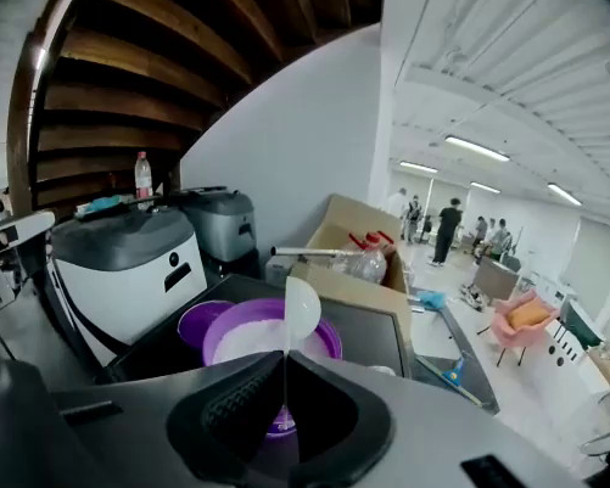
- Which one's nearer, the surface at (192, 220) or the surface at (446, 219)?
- the surface at (192, 220)
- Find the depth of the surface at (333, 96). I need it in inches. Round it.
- 45 inches
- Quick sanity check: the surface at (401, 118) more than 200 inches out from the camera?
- nope
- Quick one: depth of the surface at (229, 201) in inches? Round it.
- 41 inches
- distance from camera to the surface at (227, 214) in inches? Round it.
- 40 inches
